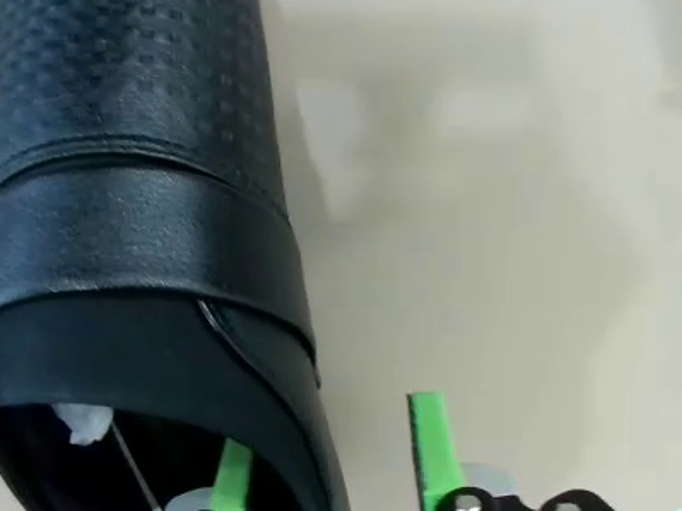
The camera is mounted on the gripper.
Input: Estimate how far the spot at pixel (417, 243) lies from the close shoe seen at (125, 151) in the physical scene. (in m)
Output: About 0.106 metres.
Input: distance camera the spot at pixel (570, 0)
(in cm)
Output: About 17.0 centimetres.
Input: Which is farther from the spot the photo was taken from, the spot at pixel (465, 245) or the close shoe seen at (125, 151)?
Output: The spot at pixel (465, 245).
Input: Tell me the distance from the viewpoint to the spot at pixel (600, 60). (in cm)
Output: About 17.5 centimetres.
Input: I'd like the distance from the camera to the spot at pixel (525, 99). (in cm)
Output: About 17.8 centimetres.
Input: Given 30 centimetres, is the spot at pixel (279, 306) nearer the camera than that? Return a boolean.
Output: True
